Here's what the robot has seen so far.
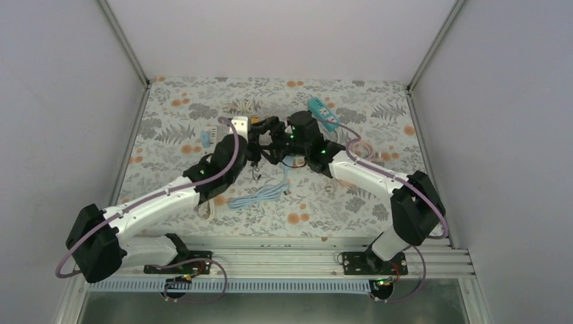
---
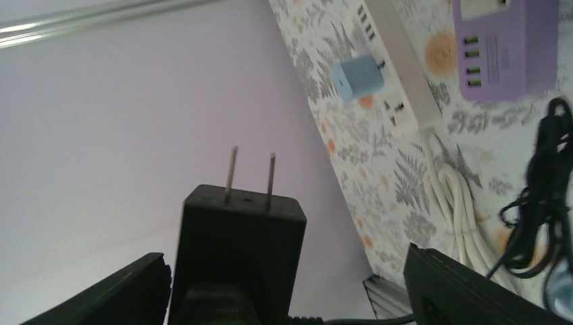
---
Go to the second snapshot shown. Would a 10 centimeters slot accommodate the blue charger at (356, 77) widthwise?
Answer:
Yes.
